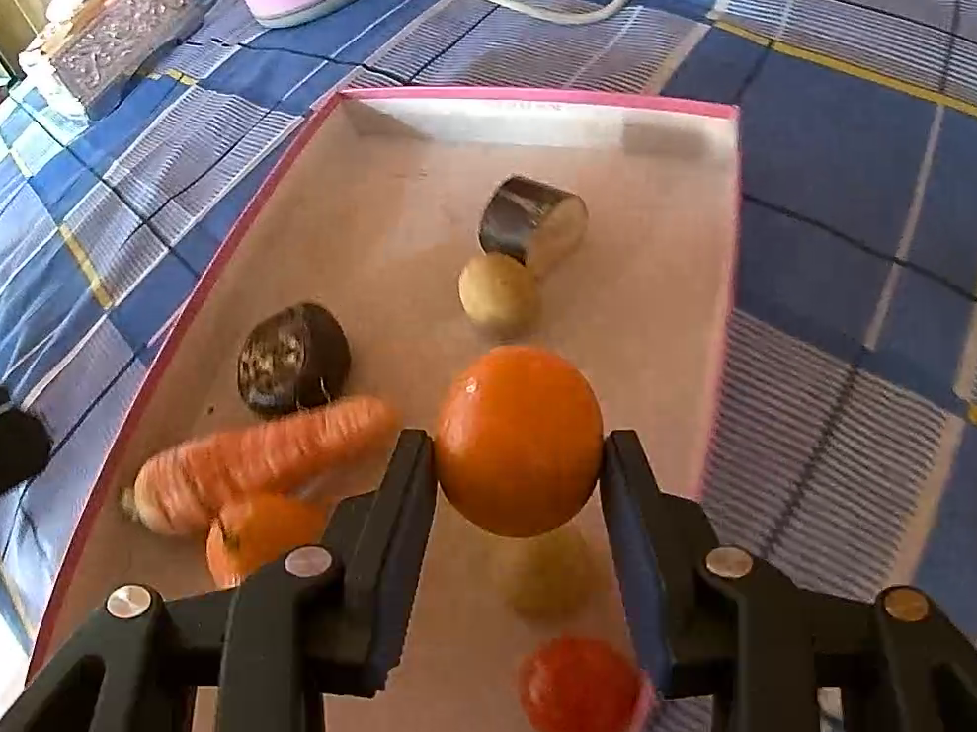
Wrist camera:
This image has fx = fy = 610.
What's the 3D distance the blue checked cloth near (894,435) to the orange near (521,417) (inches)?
5.2 in
